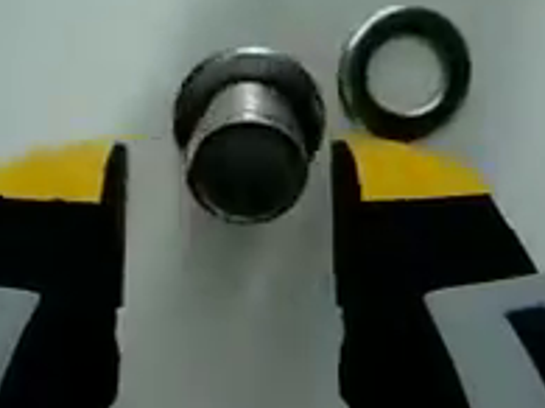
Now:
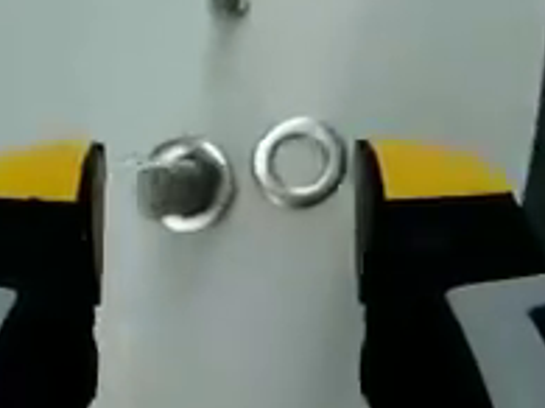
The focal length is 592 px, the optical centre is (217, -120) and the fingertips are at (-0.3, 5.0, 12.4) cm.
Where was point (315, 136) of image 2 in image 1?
[422, 33]
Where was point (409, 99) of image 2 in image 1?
out of view
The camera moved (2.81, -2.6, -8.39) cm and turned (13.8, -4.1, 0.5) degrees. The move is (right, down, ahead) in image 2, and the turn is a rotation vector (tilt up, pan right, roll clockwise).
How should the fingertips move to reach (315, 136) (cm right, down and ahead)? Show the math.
Same point in image 1: (422, 33)
Lens distortion: noticeable, but triangulation still works here
Corrected for the turn = (422, 33) rotated by (-13.8, 4.1, -0.5) degrees = (497, 204)
Shift in x = 497 - 315 = 182 px
Pixels from centre = 497 - 217 = 280 px
Depth = (focal length * move right - pixels from centre * move ahead) / shift = (592 * 2.81 - 280 * (-8.39)) / 182 = (1663.52 - (-2349.2)) / 182 = 4012.72 / 182 = 22.0 cm
Right of the camera ~ 3.9 cm
Down from the camera ~ 10.3 cm
Offset = (right, down, depth) - fingertips = (3.9, 10.3, 22.0) - (-0.3, 5.0, 12.4) = (4.2, 5.3, 9.6) cm
Is that point where the fingertips would close? no
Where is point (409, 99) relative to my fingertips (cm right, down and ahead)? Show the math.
Same point in image 1: out of view, so can't triangulate
Depth ~ 21.7 cm
Right of the camera ~ 7.7 cm
Down from the camera ~ 8.8 cm
Offset = (right, down, depth) - fingertips = (7.7, 8.8, 21.7) - (-0.3, 5.0, 12.4) = (8.0, 3.8, 9.3) cm
Is that point where the fingertips would close? no
